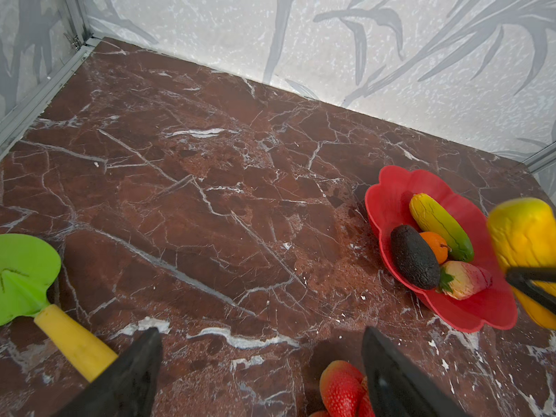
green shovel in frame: Yes.
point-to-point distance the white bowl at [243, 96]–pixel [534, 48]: No white bowl in view.
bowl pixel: [387, 194]
